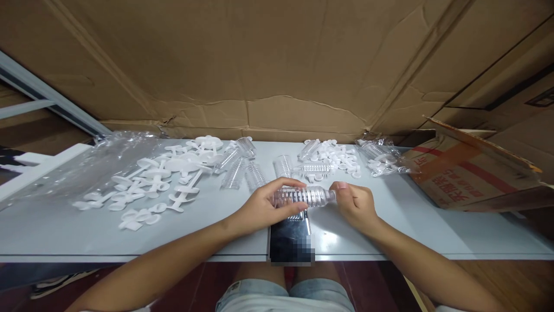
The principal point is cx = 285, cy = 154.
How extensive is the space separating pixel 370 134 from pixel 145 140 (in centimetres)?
72.8

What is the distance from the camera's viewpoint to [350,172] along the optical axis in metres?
0.379

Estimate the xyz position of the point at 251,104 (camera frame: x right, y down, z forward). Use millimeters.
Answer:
(-100, -197, 402)

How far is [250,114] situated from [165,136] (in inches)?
12.89

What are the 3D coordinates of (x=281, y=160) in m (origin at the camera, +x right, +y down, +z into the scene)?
(-0.010, 0.020, 0.380)

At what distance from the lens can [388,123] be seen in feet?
1.412

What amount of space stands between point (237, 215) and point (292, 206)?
3.32 inches

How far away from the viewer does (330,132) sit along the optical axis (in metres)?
0.473

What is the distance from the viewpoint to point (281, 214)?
0.185 metres

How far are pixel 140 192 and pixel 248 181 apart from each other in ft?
0.791

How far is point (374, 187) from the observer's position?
354 millimetres

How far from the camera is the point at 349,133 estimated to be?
1.552ft

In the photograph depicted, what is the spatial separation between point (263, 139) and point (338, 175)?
0.947ft

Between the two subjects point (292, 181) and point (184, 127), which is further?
point (184, 127)

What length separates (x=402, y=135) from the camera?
1.536 ft

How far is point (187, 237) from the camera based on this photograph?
0.196 metres

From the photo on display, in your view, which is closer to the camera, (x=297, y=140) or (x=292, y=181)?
(x=292, y=181)

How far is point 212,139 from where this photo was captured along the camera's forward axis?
0.430 metres

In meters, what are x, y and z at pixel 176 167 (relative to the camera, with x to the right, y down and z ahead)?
(-0.280, 0.041, 0.352)

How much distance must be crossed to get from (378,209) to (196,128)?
0.597 metres
